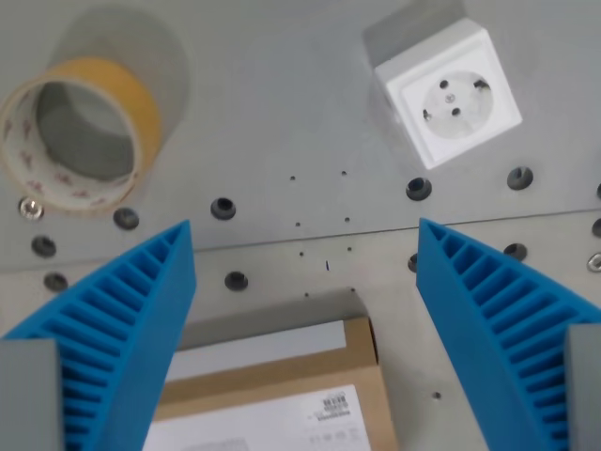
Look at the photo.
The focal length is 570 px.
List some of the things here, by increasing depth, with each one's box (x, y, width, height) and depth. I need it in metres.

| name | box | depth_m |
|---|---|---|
| white power socket | [376, 19, 146, 150] | 0.342 |
| yellow tape roll | [0, 58, 162, 155] | 0.358 |
| cardboard box | [145, 318, 254, 133] | 0.403 |

